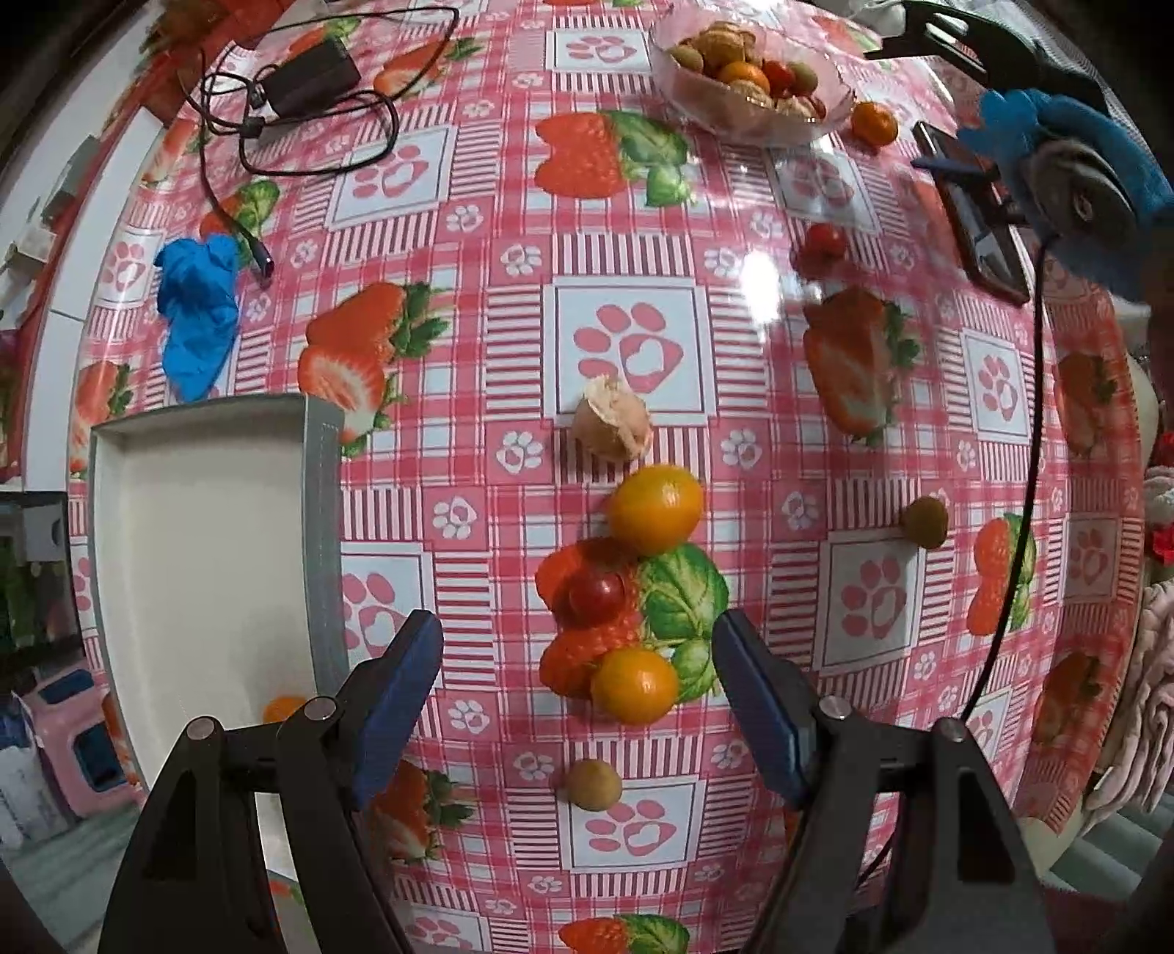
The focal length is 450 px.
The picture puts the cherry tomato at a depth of seventeen centimetres.
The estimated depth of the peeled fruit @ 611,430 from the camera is sixteen centimetres.
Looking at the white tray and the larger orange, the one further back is the white tray.
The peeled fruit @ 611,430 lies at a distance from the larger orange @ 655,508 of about three centimetres.
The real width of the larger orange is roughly three centimetres.
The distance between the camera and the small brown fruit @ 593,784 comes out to seventeen centimetres.
